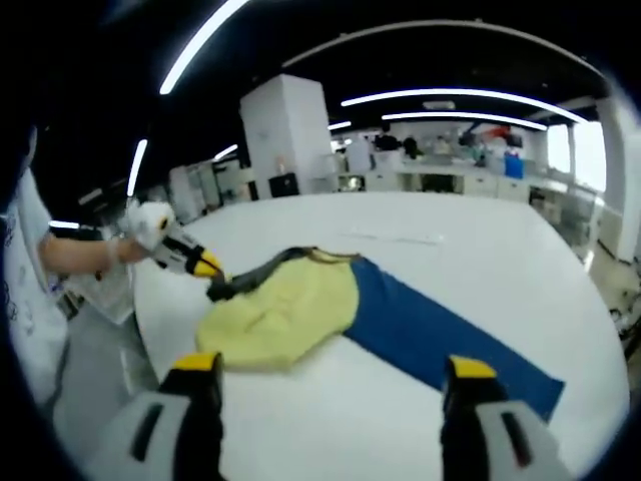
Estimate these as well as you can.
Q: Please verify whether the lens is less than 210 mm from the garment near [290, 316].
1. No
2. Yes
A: 1
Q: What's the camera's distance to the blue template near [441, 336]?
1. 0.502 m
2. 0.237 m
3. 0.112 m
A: 2
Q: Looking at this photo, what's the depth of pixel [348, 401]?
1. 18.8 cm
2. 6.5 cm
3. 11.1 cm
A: 1
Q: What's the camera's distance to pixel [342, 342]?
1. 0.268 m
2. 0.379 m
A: 1
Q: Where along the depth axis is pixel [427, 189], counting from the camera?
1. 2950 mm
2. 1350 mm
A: 1
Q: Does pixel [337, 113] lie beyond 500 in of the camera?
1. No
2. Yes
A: 1
